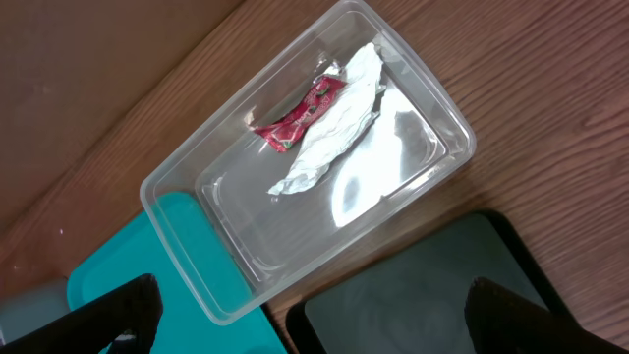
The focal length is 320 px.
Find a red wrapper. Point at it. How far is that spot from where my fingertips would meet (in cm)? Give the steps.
Where the fingertips would meet: at (310, 292), depth ≈ 9.5 cm
Red wrapper: at (282, 133), depth ≈ 39.2 cm
Forward = object depth − fingertip depth = 39.2 − 9.5 = 29.7 cm
Right of the fingertips ≈ -3.5 cm
Down from the fingertips ≈ -8.7 cm
Distance = √(forward² + right² + down²) = √(29.7² + (-3.5)² + (-8.7)²) = 31.1 cm
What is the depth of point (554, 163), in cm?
33.4
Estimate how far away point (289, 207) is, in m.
0.418
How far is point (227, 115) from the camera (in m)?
0.345
